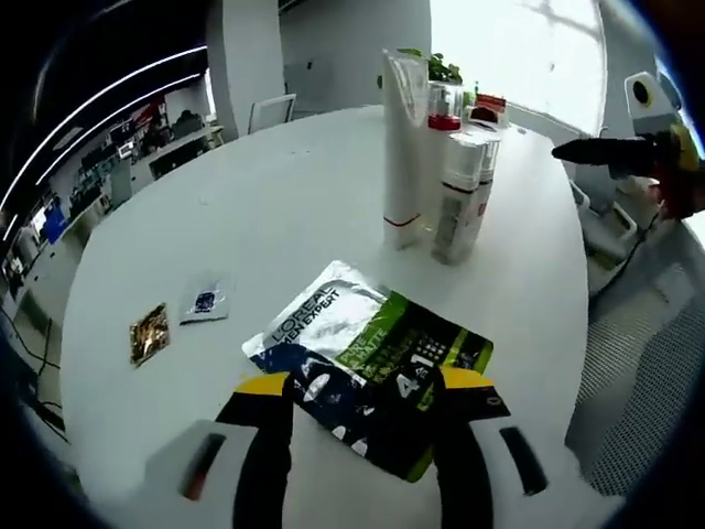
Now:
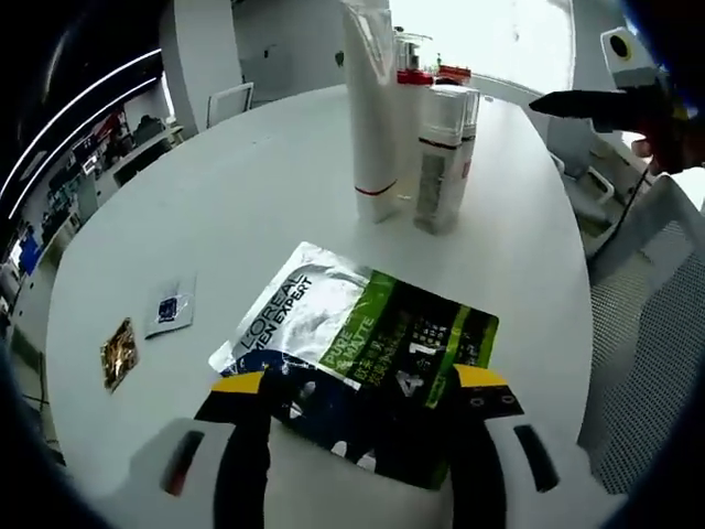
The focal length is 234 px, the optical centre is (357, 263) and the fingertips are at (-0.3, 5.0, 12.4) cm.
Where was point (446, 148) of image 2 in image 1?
[464, 192]
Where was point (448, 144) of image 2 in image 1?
[466, 189]
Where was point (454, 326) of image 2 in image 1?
[453, 345]
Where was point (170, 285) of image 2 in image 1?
[209, 281]
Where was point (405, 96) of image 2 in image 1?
[434, 140]
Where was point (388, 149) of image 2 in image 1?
[414, 187]
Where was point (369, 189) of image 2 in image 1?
[395, 220]
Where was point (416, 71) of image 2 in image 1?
[446, 117]
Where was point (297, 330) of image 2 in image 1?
[321, 332]
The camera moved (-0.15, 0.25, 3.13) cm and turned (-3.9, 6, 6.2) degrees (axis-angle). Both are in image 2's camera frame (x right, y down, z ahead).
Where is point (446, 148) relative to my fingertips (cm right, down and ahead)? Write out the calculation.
Same point in image 1: (464, 192)
Lens distortion: too large to triangulate
Depth: about 13.8 cm
Right of the camera: about 6.1 cm
Down from the camera: about -7.9 cm
Offset = (right, down, depth) - fingertips = (6.1, -7.9, 13.8) - (-0.3, 5.0, 12.4) = (6.4, -12.9, 1.4) cm
Between the fingers? no
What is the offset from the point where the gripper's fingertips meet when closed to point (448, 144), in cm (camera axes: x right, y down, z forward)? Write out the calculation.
Same point in image 1: (466, 189)
Lens distortion: too large to triangulate
Depth: about 13.6 cm
Right of the camera: about 6.2 cm
Down from the camera: about -8.1 cm
Offset = (right, down, depth) - fingertips = (6.2, -8.1, 13.6) - (-0.3, 5.0, 12.4) = (6.5, -13.1, 1.2) cm
Between the fingers? no
